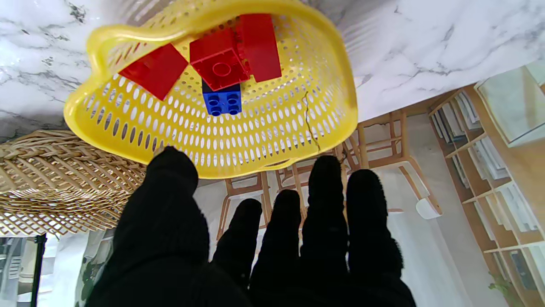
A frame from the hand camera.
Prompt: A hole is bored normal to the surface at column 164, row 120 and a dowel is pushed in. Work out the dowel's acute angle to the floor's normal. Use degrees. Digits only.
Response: 59

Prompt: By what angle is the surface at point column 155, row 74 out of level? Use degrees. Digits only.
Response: 46

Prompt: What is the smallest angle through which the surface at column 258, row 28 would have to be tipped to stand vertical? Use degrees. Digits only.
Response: 62

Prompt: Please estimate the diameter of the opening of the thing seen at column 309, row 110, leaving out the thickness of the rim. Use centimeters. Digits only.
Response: 16.6

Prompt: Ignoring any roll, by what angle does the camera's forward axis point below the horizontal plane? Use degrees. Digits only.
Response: 22

